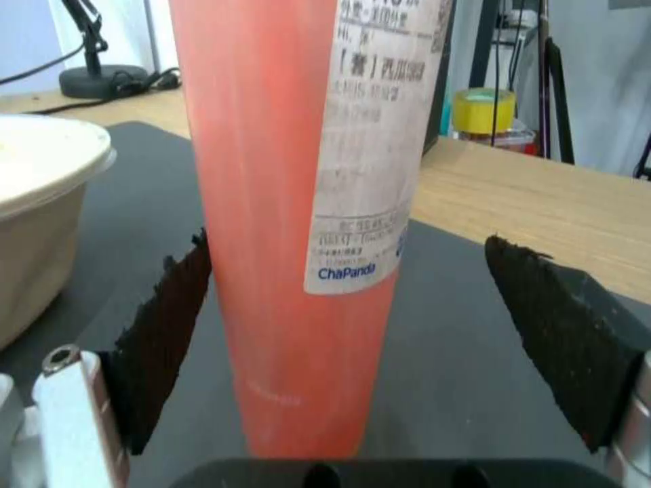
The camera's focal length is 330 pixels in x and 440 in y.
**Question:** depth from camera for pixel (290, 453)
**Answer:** 105 millimeters

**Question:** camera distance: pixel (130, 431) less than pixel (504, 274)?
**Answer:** yes

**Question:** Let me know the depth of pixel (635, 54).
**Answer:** 1796 millimeters

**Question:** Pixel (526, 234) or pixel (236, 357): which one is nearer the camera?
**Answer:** pixel (236, 357)

